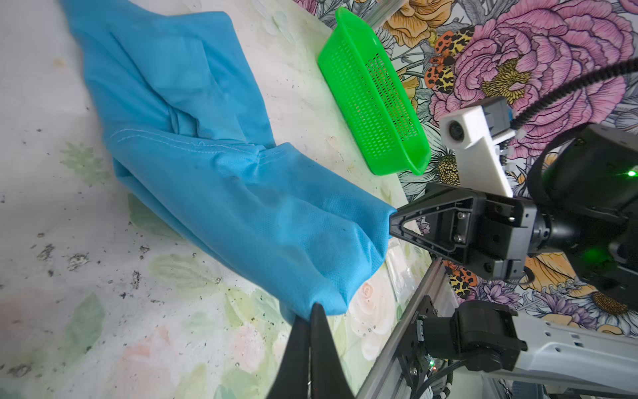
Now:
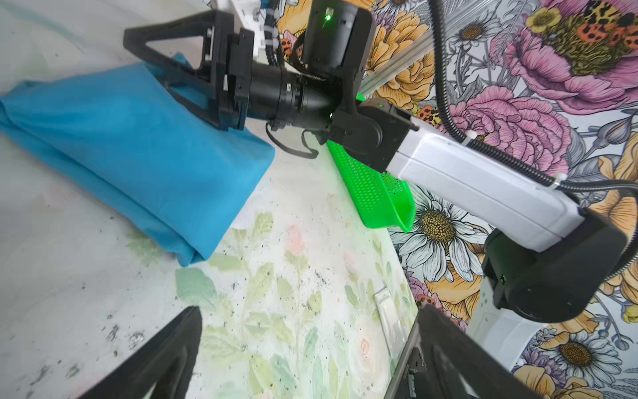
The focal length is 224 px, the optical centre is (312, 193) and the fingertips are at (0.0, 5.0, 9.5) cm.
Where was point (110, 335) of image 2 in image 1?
[42, 254]
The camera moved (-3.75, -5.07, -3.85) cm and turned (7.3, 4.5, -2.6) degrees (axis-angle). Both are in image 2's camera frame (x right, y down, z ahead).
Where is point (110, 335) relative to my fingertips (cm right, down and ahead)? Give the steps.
Same point in image 1: (42, 254)
Lens distortion: small
Without the rotation = (42, 254) rotated by (-7.3, -4.5, 2.6) degrees = (-23, 280)
Parallax in x = -23 - 110 = -133 px
Pixels from centre = -23 - 312 = -335 px
Depth = (focal length · move right - pixels from centre · move ahead) / parallax = (224 · (-3.75) - (-335) · (-3.85)) / (-133) = (-840 - 1289.75) / (-133) = -2129.75 / (-133) = 16.0 cm
Right of the camera ≈ -14.5 cm
Down from the camera ≈ 9.5 cm
Offset = (right, down, depth) - fingertips = (-14.5, 9.5, 16.0) - (0.0, 5.0, 9.5) = (-14.5, 4.5, 6.5) cm
Would closing now pinch that exact spot? no
